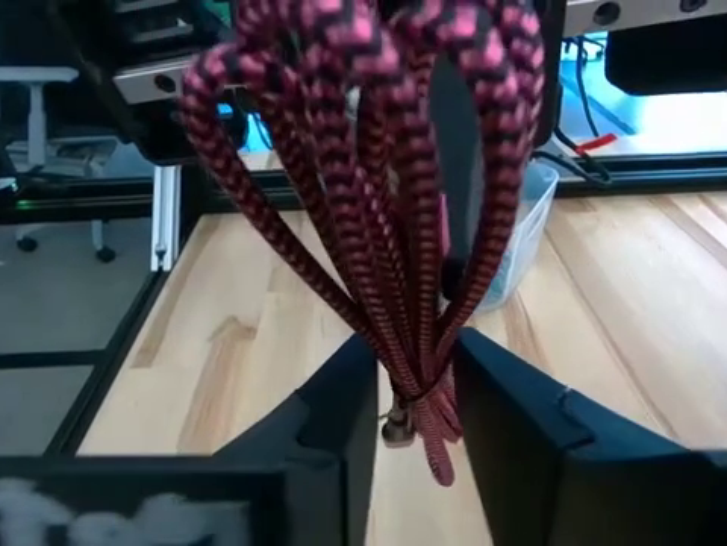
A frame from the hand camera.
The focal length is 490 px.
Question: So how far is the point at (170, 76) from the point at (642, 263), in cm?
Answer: The estimated distance from the point at (642, 263) to the point at (170, 76) is 44.2 cm.

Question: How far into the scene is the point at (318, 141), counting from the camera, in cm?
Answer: Measured from the camera, the point at (318, 141) is 6.4 cm away.

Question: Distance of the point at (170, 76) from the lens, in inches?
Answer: The depth of the point at (170, 76) is 5.6 in.

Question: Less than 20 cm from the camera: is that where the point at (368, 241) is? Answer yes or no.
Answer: yes

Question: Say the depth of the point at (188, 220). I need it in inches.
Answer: Relative to the camera, the point at (188, 220) sits at a depth of 21.5 in.

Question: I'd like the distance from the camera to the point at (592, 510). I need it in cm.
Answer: The point at (592, 510) is at a depth of 5.2 cm.

